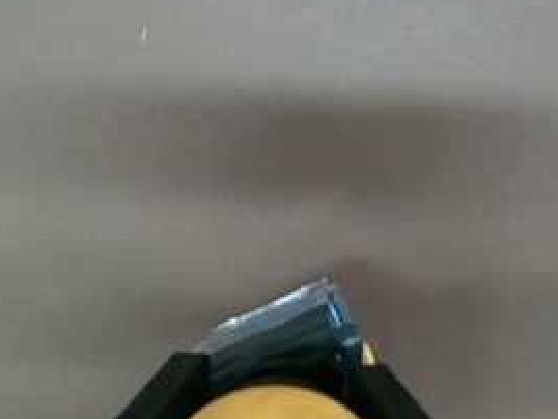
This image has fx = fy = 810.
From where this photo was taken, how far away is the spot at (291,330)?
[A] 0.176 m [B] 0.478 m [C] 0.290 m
A
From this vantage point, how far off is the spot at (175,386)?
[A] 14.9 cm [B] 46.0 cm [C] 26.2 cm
A
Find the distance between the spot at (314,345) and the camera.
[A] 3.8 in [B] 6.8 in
B
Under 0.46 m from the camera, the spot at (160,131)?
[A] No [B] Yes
B
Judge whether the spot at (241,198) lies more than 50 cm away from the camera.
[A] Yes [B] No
B
